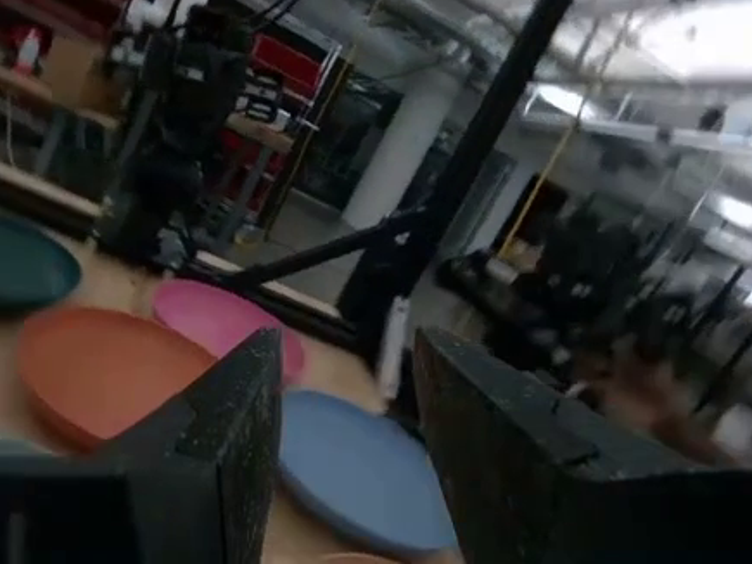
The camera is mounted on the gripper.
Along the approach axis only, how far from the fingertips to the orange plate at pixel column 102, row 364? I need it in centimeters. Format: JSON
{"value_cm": 33.8}
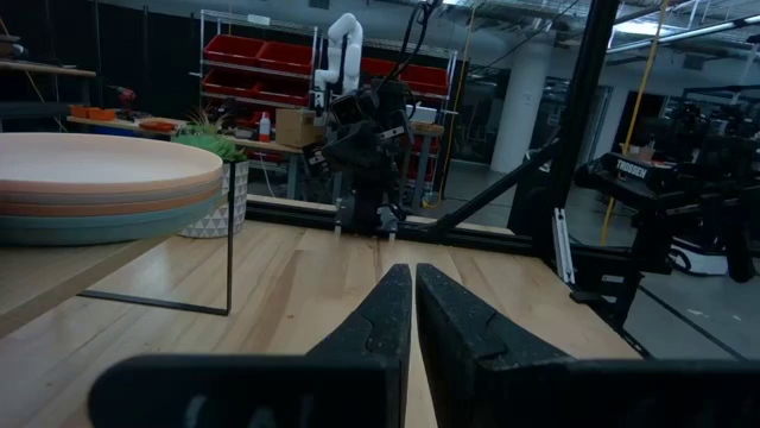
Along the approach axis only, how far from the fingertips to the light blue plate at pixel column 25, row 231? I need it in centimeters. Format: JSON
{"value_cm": 10.6}
